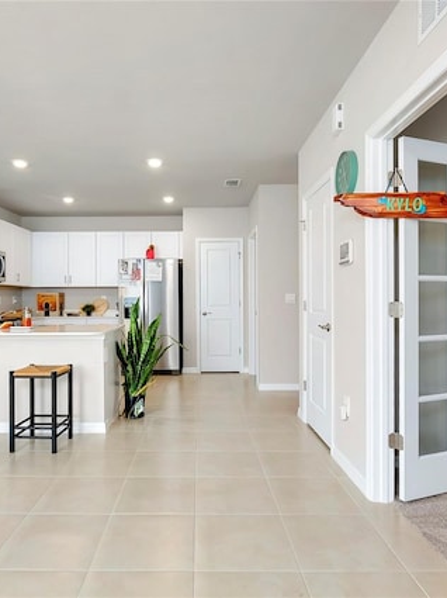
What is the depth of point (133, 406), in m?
4.203
